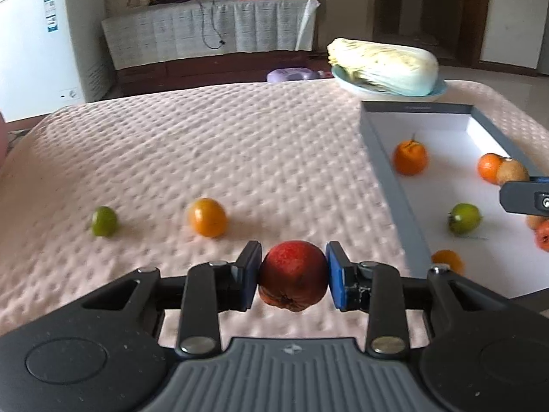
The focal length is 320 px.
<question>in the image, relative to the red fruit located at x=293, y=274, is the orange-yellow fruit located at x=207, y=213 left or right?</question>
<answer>left</answer>
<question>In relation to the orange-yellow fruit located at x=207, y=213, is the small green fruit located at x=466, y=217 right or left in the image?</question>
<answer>right</answer>
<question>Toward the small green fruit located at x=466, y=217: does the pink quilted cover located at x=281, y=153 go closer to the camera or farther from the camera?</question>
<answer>closer</answer>
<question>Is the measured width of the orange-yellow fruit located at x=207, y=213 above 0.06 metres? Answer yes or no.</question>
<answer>No</answer>
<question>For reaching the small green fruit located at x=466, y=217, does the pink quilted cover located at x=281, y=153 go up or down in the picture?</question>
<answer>down</answer>
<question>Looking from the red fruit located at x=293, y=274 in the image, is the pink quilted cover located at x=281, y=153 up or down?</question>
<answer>up</answer>
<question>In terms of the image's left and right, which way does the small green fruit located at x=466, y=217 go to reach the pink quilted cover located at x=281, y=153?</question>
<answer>left</answer>
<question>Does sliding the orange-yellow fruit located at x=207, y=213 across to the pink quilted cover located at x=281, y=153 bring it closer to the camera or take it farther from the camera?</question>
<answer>farther</answer>
